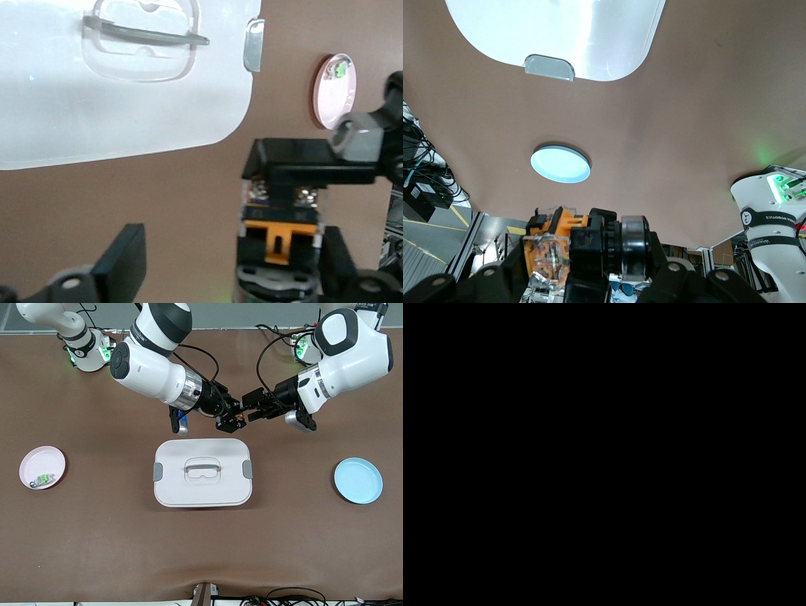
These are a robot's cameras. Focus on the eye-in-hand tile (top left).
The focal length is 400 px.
| the switch at x=277, y=237 left-right relation to gripper | Right |
| end effector to the white box at x=47, y=100 axial | 14.6 cm |
| the white box at x=47, y=100 up/down offset (gripper frame) | Up: 5.3 cm |
| the white box at x=47, y=100 side-to-side offset | Left: 14.9 cm |
